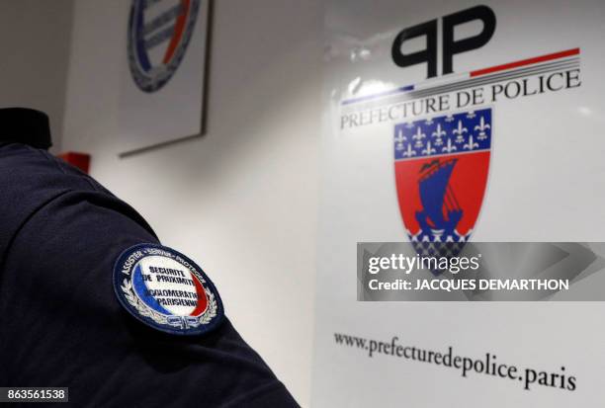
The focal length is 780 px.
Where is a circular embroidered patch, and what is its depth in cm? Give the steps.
Position in the image: (166, 290)
Edges: (117, 260), (219, 322)
Size in the image = sqrt((219 - 117)**2 + (322 - 260)**2) = 119 px
Actual size ~ 8.5 cm
Depth = focal length * actual size / size in the image = 780 * 8.5 / 119 = 55.7 cm
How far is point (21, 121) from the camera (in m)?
0.597
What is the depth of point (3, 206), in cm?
54.6
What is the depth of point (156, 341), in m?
0.528
